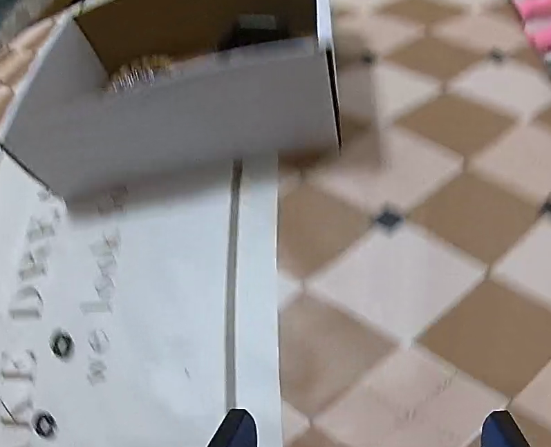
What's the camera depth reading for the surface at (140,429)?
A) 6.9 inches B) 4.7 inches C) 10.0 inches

A) 6.9 inches

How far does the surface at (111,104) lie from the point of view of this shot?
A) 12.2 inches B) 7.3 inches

B) 7.3 inches

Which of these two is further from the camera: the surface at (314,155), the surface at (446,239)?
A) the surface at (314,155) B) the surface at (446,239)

A) the surface at (314,155)

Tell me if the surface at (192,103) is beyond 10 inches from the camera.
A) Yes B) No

B) No

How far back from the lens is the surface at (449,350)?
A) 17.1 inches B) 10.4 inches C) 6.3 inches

C) 6.3 inches

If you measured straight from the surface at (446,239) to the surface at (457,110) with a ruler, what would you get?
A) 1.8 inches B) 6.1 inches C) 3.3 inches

C) 3.3 inches

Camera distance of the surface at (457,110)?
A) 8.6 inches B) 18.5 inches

A) 8.6 inches

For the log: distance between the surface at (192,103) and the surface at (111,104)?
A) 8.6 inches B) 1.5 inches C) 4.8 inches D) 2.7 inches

B) 1.5 inches

